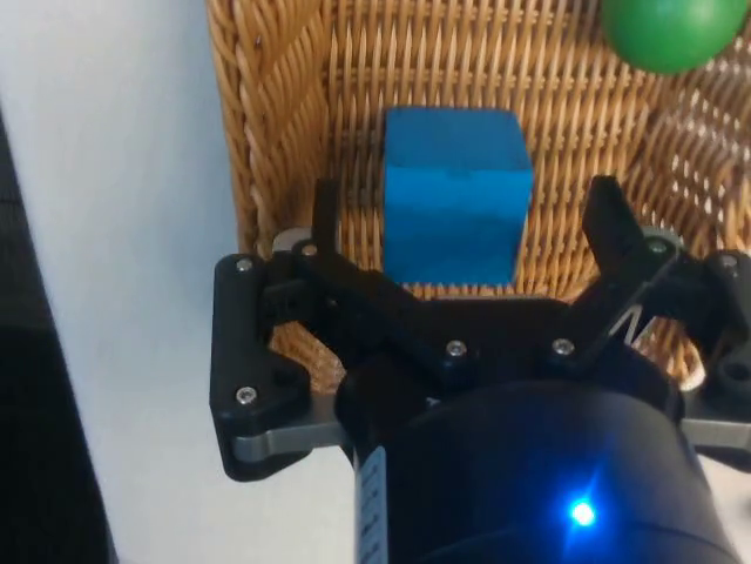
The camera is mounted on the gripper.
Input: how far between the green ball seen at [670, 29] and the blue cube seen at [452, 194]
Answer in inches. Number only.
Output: 3.2
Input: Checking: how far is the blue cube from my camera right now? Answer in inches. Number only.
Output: 9.3
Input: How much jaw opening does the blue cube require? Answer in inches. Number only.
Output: 1.9
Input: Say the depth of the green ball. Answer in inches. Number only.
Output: 8.6
